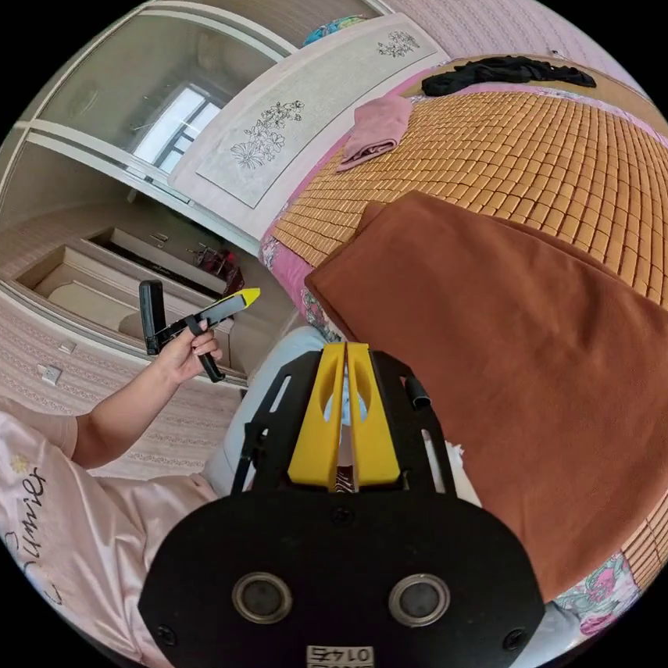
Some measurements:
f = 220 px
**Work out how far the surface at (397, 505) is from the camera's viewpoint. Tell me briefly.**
Roughly 4.4 cm from the viewpoint.

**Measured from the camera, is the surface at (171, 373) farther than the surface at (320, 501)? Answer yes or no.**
yes

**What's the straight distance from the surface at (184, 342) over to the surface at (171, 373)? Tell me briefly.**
It's about 6.6 cm.

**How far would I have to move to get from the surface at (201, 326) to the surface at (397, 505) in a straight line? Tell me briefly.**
Just about 37.6 cm.

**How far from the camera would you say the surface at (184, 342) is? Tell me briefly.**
31.8 cm.

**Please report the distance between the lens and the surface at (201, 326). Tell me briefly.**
Somewhere near 32.9 cm.

